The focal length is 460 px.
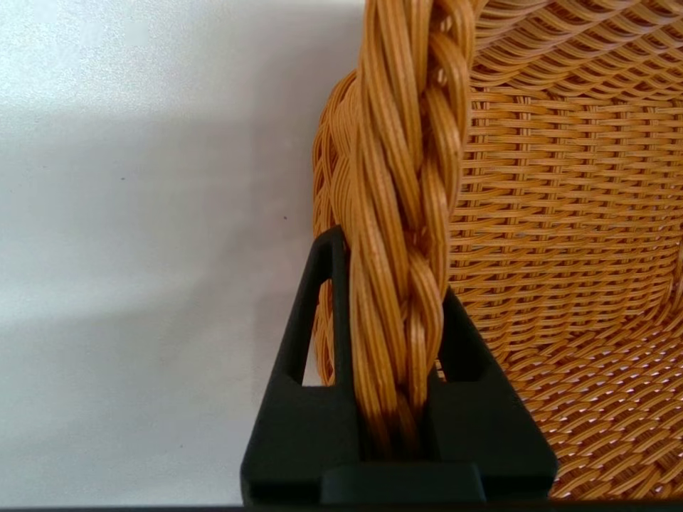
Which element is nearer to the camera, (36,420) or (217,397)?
(36,420)

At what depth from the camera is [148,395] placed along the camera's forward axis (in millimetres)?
150

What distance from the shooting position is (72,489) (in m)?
0.145

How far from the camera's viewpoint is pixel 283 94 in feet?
0.483

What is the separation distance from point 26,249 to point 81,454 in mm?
69

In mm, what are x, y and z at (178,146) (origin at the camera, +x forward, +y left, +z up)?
(135, 48, 32)

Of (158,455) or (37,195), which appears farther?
(158,455)

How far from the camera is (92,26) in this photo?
0.118 m

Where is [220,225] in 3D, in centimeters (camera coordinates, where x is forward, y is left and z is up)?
(14.8, 3.9, 1.0)

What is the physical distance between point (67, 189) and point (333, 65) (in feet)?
0.294

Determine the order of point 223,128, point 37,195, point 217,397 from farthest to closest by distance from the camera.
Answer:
point 217,397, point 223,128, point 37,195

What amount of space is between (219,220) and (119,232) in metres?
0.030

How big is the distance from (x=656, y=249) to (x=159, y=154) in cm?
23.5

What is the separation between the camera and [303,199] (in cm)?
16.0

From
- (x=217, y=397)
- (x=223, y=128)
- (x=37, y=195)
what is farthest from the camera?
(x=217, y=397)

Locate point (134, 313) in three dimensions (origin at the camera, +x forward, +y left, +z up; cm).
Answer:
(14.1, 6.4, -1.8)

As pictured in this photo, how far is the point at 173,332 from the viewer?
14.9 cm

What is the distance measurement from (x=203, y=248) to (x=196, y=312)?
22mm

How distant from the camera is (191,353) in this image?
0.154 meters

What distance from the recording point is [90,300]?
134 mm

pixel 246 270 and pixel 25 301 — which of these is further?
pixel 246 270

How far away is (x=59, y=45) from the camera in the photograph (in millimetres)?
115
